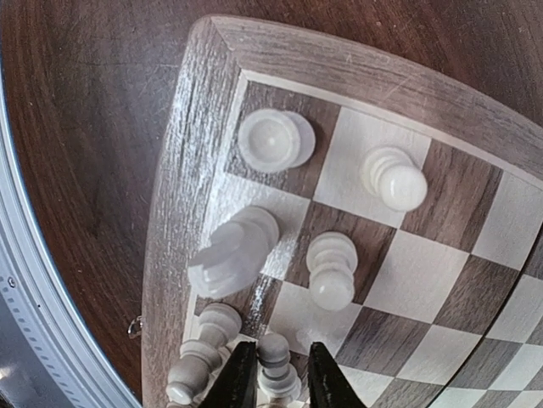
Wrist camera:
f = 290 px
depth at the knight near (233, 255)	6 centimeters.
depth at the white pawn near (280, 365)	9 centimeters.
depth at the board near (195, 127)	9 centimeters.
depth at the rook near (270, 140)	6 centimeters.
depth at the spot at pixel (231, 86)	9 centimeters.
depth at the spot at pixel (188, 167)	10 centimeters.
